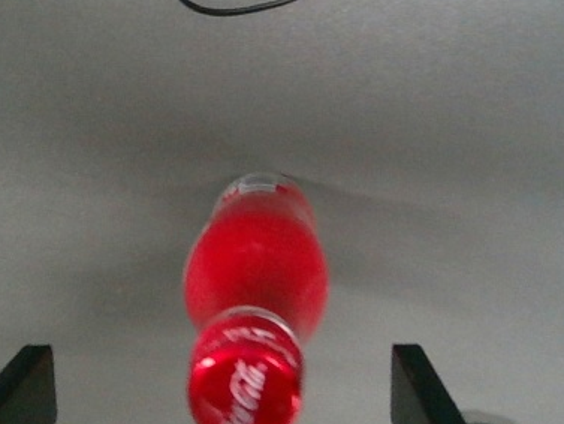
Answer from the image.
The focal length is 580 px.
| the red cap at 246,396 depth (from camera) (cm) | 12 |
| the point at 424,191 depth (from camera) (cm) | 31 |
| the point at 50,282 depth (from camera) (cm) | 31 |
